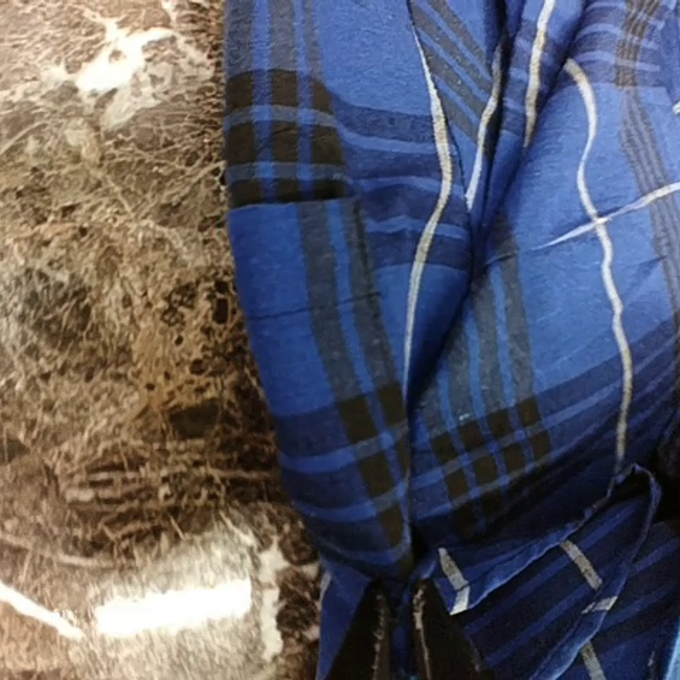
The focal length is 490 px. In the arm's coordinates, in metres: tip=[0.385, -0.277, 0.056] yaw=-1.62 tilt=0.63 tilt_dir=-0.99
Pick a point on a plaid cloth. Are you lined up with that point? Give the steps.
Plaid cloth: pixel (479, 233)
Where the gripper would land, going straight down: (330, 534)
Gap right in the picture ≈ 0.036 m
Gap up in the picture ≈ 0.080 m
Picture right, in the arm's axes = (cos(yaw), sin(yaw)) = (cos(-1.62), sin(-1.62)) = (-0.049, -0.999)
Picture up, in the arm's axes = (-sin(yaw), cos(yaw)) = (0.999, -0.049)
Move = gap right × picture right + gap up × picture up = 0.036 × (-0.049, -0.999) + 0.080 × (0.999, -0.049) = (0.078, -0.040) m
New position = tip + move = (0.385, -0.277) + (0.078, -0.040) = (0.463, -0.317) m
Distance to move = √(0.078² + (-0.040)²) = 0.088 m
Lined up (within 0.02 m)? 0.088 ≥ 0.02, so no
